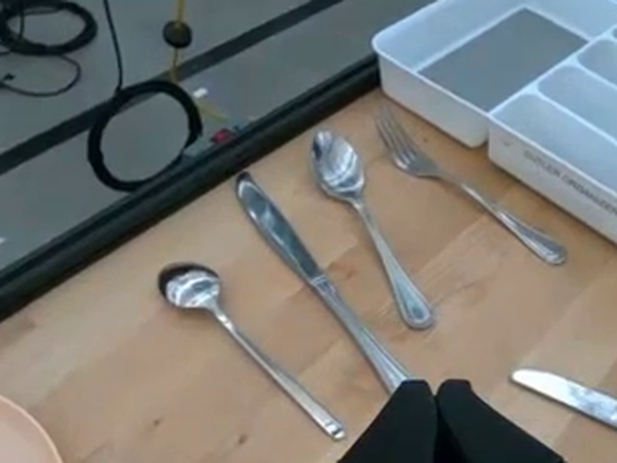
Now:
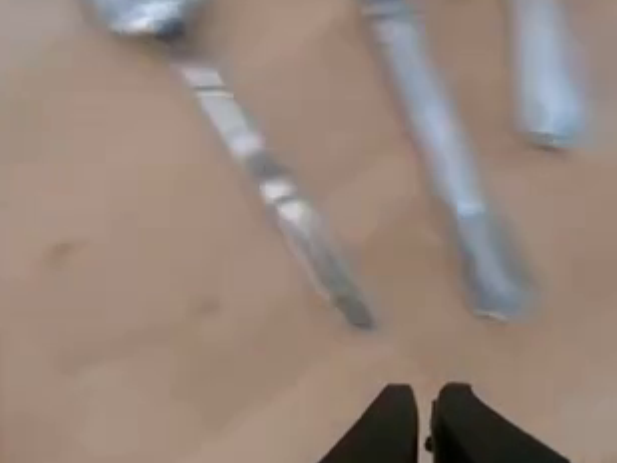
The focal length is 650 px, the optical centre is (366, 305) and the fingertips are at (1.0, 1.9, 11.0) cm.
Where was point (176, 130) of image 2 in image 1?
[217, 352]
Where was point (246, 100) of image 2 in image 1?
[254, 333]
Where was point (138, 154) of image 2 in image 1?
[197, 366]
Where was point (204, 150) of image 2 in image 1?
[234, 358]
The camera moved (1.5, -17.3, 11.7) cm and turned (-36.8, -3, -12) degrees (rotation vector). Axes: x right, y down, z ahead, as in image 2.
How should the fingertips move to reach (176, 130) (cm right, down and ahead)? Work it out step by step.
Match in image 1: (217, 352)
Lens distortion: small
Without the rotation = (217, 352) rotated by (36.8, 3, 12) degrees = (270, -144)
Shift in y = -144 - 130 = -274 px
Pixels from centre = -144 - 305 = -449 px
Depth = (focal length * move down - pixels from centre * move ahead) / shift = (650 * (-17.3) - (-449) * 11.7) / (-274) = (-11245 - (-5253.3)) / (-274) = -5991.7 / (-274) = 21.9 cm
Right of the camera = (x - centre x) * depth / focal length = (176 - 366) * 21.9 / 650 = -6.4 cm
Down from the camera = (y - centre y) * depth / focal length = (130 - 305) * 21.9 / 650 = -5.9 cm
Offset = (right, down, depth) - fingertips = (-6.4, -5.9, 21.9) - (1.0, 1.9, 11.0) = (-7.4, -7.8, 10.9) cm
Between the fingers? no
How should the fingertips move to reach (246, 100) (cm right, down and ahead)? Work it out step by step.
Match in image 1: (254, 333)
Lens distortion: small
Without the rotation = (254, 333) rotated by (36.8, 3, 12) degrees = (316, -162)
Shift in y = -162 - 100 = -262 px
Pixels from centre = -162 - 305 = -467 px
Depth = (focal length * move down - pixels from centre * move ahead) / shift = (650 * (-17.3) - (-467) * 11.7) / (-262) = (-11245 - (-5463.9)) / (-262) = -5781.1 / (-262) = 22.1 cm
Right of the camera = (x - centre x) * depth / focal length = (246 - 366) * 22.1 / 650 = -4.1 cm
Down from the camera = (y - centre y) * depth / focal length = (100 - 305) * 22.1 / 650 = -7.0 cm
Offset = (right, down, depth) - fingertips = (-4.1, -7.0, 22.1) - (1.0, 1.9, 11.0) = (-5.1, -8.9, 11.1) cm
Between the fingers? no
